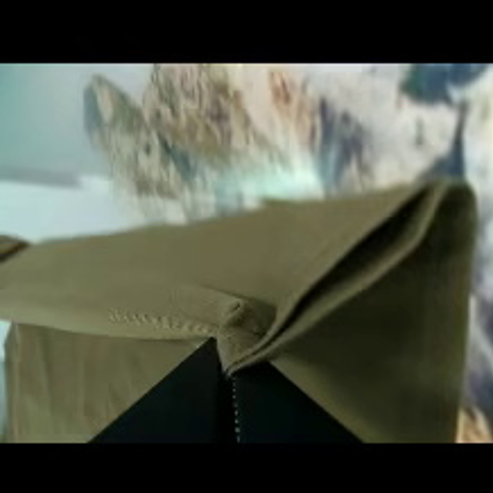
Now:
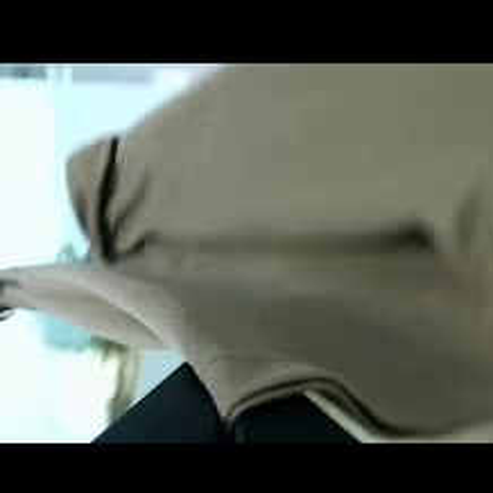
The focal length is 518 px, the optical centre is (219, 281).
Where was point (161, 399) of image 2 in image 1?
on the gripper
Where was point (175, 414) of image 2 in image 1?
on the gripper
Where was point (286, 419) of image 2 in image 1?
on the gripper
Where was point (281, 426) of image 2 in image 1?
on the gripper
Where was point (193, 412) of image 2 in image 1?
on the gripper
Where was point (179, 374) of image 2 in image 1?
on the gripper
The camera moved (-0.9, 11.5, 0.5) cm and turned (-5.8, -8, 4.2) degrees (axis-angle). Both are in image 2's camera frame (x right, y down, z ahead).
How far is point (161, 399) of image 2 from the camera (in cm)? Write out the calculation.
In image 1: it moves with the camera, so can't triangulate
Depth by eye ≈ 14.2 cm
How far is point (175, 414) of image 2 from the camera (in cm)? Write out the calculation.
In image 1: it moves with the camera, so can't triangulate
Depth by eye ≈ 13.3 cm
